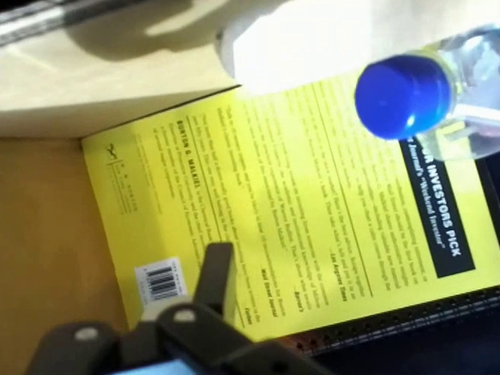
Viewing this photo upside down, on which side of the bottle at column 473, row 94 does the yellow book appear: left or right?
right
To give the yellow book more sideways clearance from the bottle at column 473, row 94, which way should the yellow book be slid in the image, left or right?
left
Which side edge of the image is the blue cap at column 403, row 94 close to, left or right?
right
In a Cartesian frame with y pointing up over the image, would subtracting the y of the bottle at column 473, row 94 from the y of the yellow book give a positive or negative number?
negative
